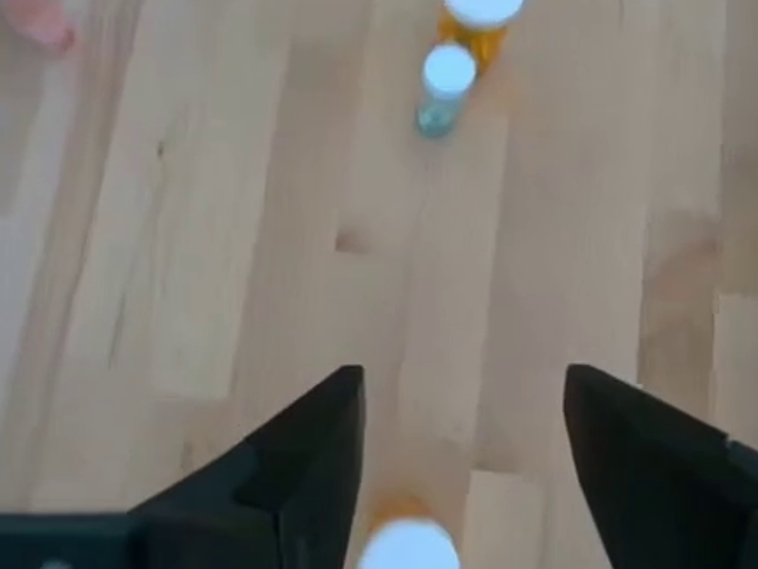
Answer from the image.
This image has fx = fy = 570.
> If the next step is backing off from the pinkish-red bottle at (34, 13), which way, right or left in the camera image, should the gripper head?
right
> Sliding the pinkish-red bottle at (34, 13) straight sideways out of the frame, which way is the longer trip, left or right?
right
